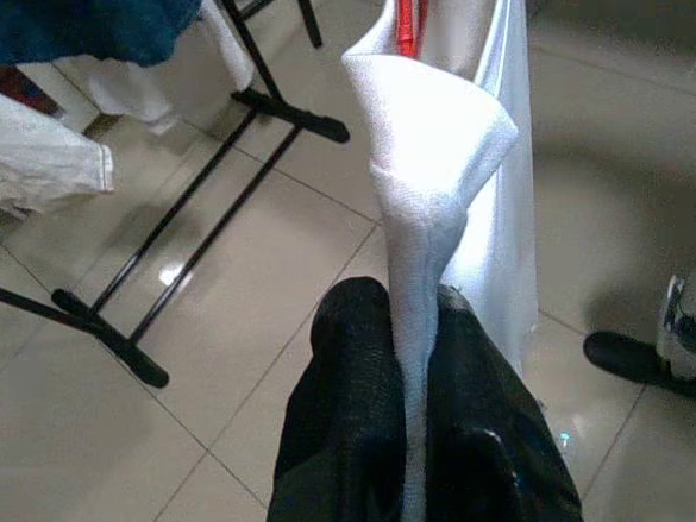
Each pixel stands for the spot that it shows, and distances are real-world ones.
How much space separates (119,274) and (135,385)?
0.868ft

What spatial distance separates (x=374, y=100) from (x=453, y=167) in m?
0.02

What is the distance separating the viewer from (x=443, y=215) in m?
0.07

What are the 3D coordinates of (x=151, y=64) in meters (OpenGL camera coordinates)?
(-0.307, 0.308, -0.761)

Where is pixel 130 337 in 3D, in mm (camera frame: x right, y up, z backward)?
(-452, -159, -1006)

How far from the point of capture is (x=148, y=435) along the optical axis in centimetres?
90.7

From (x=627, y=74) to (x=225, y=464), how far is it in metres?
1.10

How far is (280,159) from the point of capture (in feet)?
3.62

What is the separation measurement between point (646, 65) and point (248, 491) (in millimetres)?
1139

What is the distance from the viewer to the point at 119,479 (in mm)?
885

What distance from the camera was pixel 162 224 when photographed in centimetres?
110.6

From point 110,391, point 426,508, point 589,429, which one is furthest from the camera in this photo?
point 110,391

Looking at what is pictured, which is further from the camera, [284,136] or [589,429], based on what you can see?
[284,136]

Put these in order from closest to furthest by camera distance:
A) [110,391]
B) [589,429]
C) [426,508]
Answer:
[426,508]
[589,429]
[110,391]

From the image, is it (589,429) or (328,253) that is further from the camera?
(328,253)

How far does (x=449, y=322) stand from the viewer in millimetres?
70

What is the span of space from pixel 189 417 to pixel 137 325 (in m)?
0.25

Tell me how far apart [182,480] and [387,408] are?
3.056 ft

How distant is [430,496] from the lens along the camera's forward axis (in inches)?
2.49

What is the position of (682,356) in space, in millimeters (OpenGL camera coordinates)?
(389, -111, -552)

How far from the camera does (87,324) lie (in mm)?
948

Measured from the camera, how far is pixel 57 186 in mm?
628
